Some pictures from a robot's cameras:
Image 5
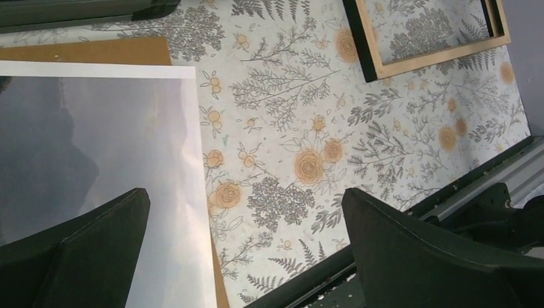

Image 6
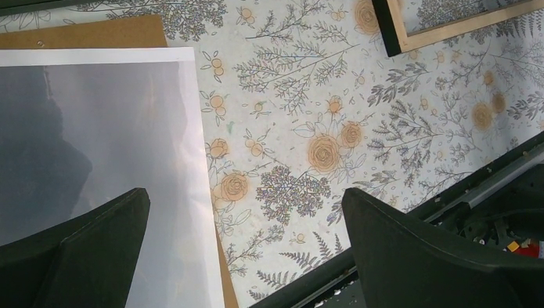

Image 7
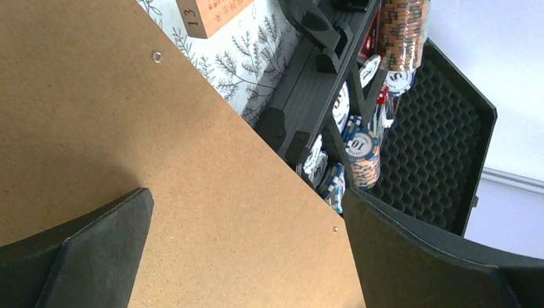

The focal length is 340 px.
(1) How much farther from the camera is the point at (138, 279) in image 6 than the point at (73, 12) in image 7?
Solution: 170 mm.
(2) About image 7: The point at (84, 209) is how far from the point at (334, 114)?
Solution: About 212 mm.
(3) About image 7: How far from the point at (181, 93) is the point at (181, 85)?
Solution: About 3 mm.
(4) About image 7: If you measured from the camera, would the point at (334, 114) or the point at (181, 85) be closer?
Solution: The point at (181, 85).
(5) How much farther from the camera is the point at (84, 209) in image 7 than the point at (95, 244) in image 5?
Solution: 33 mm.
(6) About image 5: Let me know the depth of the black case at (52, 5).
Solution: About 238 mm.
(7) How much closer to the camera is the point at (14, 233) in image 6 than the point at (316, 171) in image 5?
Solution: 161 mm.
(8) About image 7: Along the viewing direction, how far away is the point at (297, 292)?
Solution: About 264 mm.
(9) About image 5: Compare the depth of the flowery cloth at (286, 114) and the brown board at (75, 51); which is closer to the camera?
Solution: The brown board.
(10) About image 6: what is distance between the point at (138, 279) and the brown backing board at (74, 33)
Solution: About 210 mm.
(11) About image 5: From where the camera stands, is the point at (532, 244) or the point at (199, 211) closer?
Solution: The point at (199, 211).
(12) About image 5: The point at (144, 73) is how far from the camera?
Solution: About 310 mm.
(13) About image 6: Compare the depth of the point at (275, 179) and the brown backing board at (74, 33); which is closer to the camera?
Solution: The brown backing board at (74, 33).
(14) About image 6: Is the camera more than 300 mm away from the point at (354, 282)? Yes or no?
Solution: Yes.
